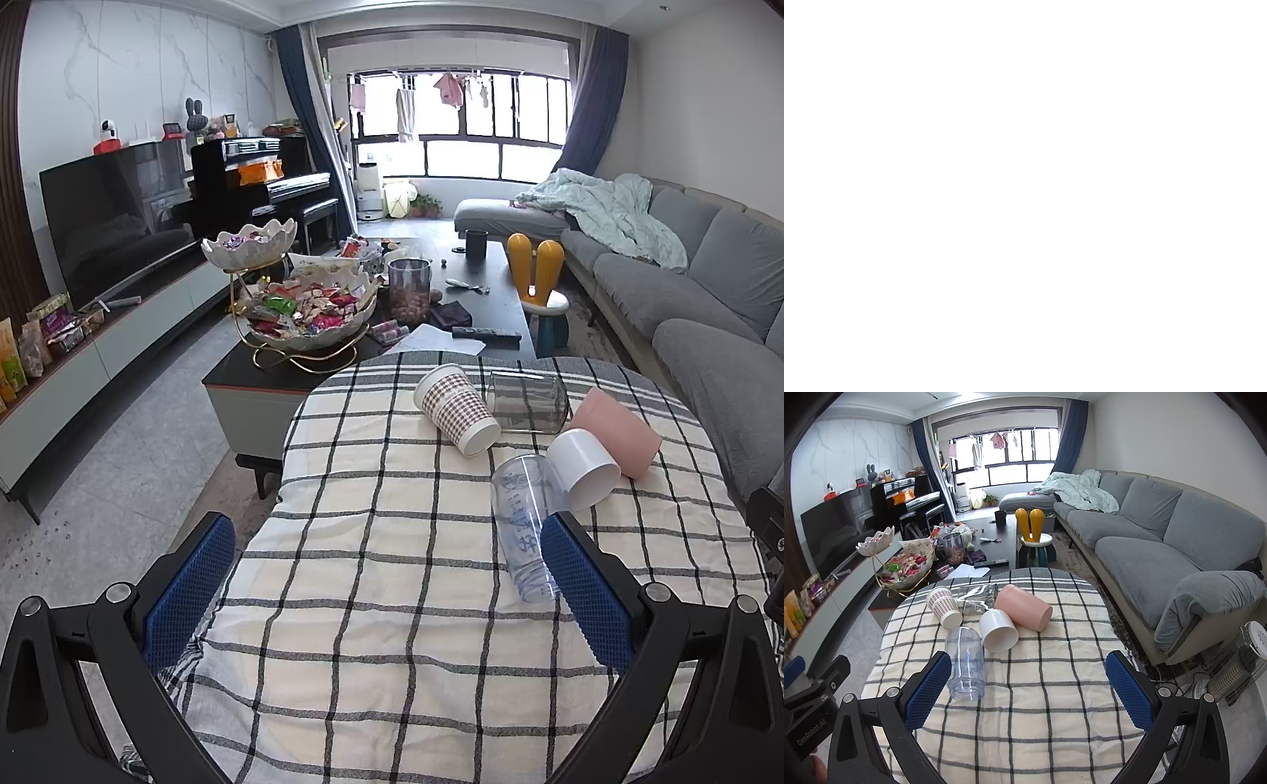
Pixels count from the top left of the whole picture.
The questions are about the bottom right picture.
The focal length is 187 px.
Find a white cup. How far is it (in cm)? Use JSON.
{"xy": [998, 630], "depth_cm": 32.3}
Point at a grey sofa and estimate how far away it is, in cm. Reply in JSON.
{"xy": [1161, 549], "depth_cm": 91.7}
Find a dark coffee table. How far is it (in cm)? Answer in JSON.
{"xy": [995, 533], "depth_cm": 119.4}
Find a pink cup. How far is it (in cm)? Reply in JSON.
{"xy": [1023, 610], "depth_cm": 36.7}
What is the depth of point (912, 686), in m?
0.069
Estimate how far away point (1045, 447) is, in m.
3.383
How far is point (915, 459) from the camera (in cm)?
229.1
